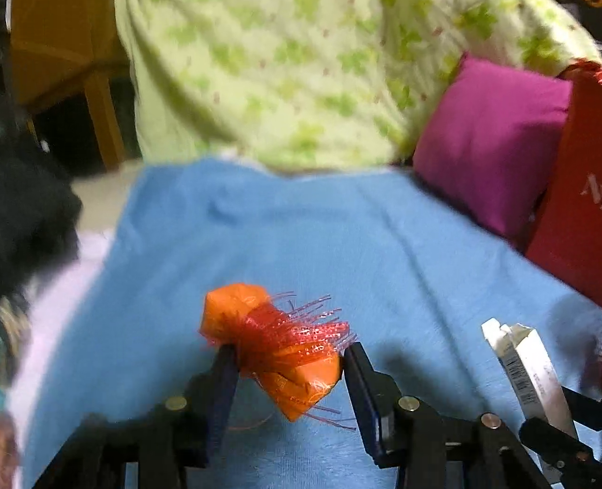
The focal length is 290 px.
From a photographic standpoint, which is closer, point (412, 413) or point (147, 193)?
point (412, 413)

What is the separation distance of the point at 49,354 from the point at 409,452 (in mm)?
474

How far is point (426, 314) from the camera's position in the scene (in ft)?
1.01

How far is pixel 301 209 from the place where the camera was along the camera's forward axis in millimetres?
539

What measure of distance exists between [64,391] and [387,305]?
0.43 metres

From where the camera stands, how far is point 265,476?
179 millimetres

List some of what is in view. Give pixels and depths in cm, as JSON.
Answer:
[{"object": "blue fabric-covered bed", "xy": [289, 235], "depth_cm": 47.2}]

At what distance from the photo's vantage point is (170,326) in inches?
12.86

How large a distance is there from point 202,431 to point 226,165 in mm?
615

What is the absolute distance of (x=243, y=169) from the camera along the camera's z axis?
2.069 ft

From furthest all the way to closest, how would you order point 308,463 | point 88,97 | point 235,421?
point 88,97
point 235,421
point 308,463

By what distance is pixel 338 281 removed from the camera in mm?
372

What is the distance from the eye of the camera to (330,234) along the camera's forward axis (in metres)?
0.46

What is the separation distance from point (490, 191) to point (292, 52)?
730mm

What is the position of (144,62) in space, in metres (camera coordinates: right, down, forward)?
(-0.516, -0.643, 0.731)

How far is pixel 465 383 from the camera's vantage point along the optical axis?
227mm

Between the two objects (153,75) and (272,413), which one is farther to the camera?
(153,75)

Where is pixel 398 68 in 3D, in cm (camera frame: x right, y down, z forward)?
(31.0, -56.6, 75.3)
